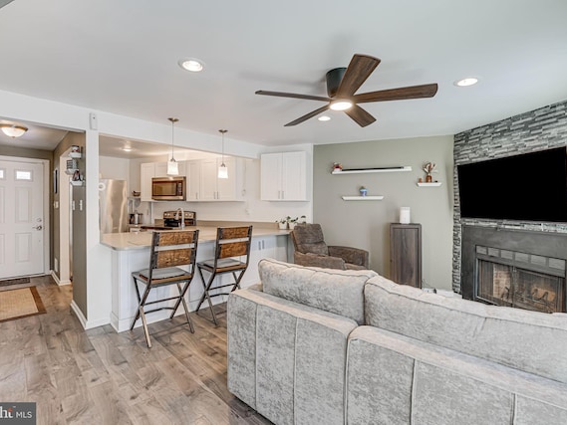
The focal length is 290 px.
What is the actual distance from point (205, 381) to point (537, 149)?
13.3 feet

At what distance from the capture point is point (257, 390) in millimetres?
1782

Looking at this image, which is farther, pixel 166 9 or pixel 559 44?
pixel 559 44

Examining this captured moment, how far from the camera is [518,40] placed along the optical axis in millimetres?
1851

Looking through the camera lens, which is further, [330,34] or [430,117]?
[430,117]

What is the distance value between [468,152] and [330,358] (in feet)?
12.5

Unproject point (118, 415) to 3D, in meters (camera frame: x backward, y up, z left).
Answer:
(-1.88, -1.29, 1.05)

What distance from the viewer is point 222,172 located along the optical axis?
426 cm

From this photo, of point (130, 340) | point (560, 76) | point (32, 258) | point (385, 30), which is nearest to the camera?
point (385, 30)

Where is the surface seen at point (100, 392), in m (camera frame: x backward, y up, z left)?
(-2.11, -1.28, 1.30)

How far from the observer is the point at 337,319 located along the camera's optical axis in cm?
151

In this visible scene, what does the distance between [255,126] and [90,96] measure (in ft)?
6.02

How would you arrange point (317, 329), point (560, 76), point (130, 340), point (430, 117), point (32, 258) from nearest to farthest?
point (317, 329), point (560, 76), point (130, 340), point (430, 117), point (32, 258)

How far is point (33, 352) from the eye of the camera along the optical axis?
8.69ft

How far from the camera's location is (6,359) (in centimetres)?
253

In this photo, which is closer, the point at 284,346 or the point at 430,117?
the point at 284,346

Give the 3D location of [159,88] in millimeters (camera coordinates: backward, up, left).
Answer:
(-2625, 1105, 1093)

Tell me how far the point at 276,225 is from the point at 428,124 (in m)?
2.82

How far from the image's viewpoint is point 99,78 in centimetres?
243

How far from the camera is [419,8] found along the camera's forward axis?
1.56 m

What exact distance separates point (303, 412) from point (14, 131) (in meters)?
4.66

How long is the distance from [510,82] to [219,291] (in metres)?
3.86

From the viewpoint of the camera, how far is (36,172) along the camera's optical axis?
537 cm
